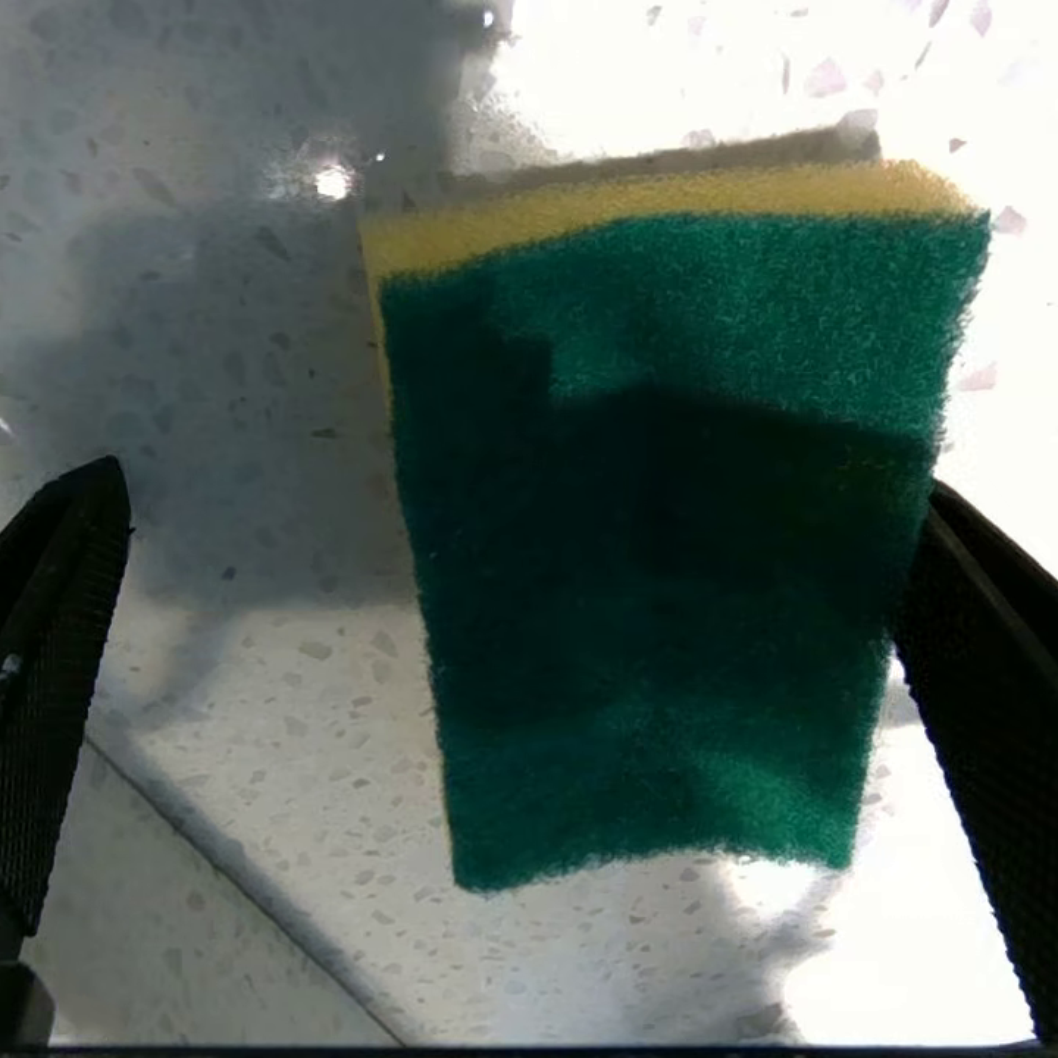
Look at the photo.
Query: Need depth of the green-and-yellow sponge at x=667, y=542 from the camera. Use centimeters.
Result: approx. 11.2 cm
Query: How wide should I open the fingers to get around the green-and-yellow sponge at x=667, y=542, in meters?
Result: approx. 0.057 m
